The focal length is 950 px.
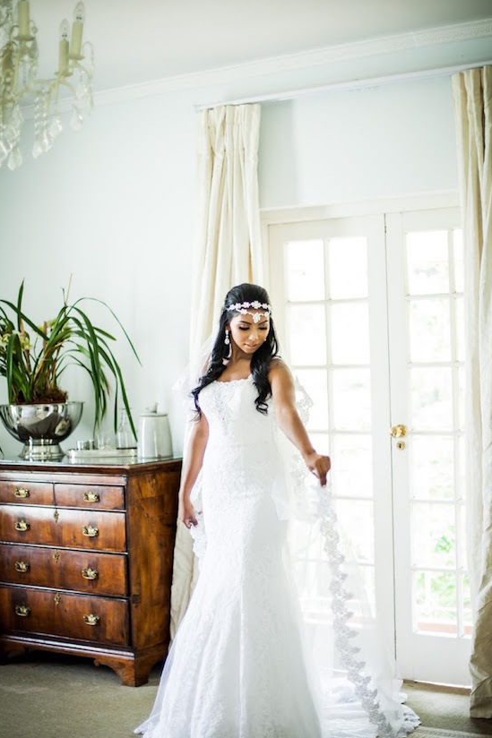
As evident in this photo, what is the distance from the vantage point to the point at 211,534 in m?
3.70

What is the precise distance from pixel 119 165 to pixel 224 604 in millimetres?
2614

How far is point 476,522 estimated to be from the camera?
3986 millimetres

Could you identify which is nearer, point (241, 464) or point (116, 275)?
point (241, 464)

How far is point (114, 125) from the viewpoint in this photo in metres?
5.11

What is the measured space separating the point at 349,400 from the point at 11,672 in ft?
6.90

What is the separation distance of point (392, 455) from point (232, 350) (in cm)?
104

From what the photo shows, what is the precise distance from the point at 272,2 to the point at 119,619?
2773 mm

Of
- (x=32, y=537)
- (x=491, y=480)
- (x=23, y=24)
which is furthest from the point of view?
(x=32, y=537)

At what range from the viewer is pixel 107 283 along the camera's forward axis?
5147 millimetres

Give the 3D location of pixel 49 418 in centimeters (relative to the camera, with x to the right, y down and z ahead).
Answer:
(-100, 25, 483)

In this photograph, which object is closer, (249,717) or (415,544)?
(249,717)

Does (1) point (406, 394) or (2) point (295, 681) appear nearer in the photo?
(2) point (295, 681)

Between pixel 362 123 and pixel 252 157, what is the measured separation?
1.80 ft

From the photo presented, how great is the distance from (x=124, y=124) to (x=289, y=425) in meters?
2.26

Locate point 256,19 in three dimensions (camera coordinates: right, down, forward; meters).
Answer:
(0.05, -1.50, 4.05)

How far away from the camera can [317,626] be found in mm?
3791

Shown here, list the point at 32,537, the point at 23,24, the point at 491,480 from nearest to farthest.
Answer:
the point at 23,24 → the point at 491,480 → the point at 32,537

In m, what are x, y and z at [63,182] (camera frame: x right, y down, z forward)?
(-1.03, -1.05, 5.33)

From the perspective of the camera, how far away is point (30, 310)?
547 cm

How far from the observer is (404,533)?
174 inches

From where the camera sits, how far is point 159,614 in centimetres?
446

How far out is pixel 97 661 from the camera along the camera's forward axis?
175 inches
